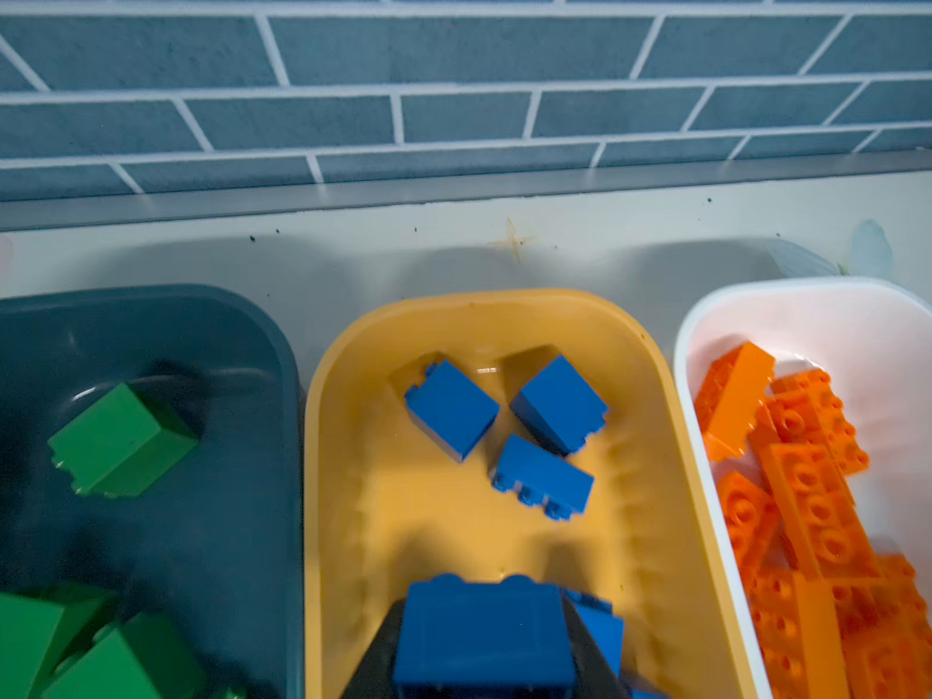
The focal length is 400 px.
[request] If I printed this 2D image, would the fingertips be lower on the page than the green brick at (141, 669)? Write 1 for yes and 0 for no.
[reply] 0
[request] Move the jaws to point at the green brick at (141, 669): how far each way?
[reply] left by 13.4 centimeters and down by 7.9 centimeters
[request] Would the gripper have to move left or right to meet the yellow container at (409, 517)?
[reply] left
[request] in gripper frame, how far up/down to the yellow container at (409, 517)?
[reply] down by 6.6 centimeters
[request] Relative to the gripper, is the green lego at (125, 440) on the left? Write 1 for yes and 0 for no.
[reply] 1
